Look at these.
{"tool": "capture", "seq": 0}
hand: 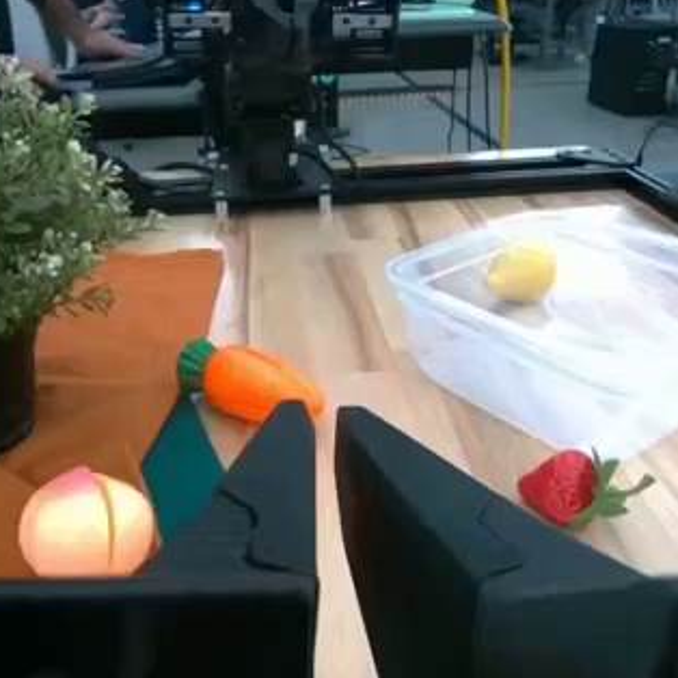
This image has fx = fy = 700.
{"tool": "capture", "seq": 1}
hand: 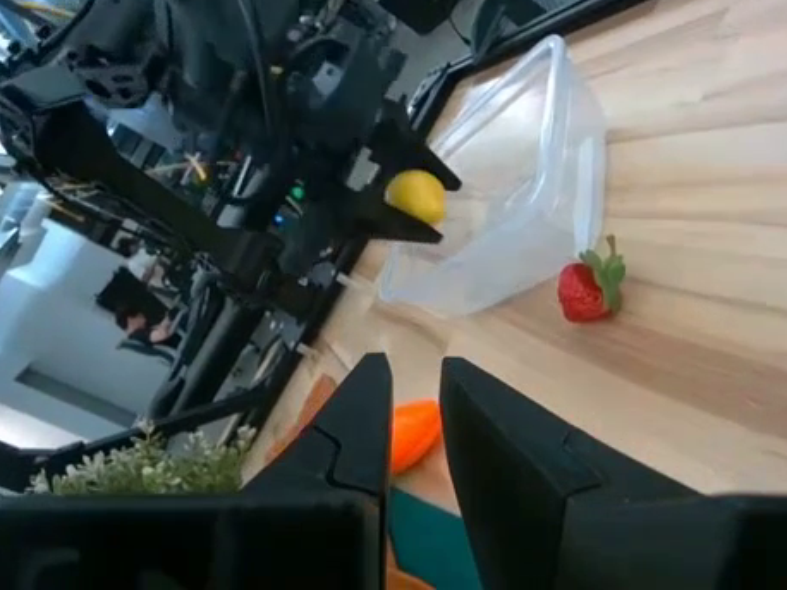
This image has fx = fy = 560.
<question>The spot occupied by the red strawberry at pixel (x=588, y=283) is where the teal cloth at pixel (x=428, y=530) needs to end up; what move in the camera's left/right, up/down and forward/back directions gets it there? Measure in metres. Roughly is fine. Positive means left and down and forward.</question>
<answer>[-0.08, -0.15, -0.05]</answer>
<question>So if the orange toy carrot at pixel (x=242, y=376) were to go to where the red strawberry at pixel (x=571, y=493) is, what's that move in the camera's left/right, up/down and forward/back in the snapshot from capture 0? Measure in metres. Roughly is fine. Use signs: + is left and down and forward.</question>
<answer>[-0.14, +0.04, -0.09]</answer>
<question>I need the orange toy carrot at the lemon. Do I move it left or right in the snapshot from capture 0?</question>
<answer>right</answer>
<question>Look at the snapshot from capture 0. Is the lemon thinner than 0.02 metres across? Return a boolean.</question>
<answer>False</answer>
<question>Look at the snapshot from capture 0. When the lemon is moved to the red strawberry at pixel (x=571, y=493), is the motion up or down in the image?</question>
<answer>down</answer>
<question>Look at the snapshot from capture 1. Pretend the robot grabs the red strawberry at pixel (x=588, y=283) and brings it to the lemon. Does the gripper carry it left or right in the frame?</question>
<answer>left</answer>
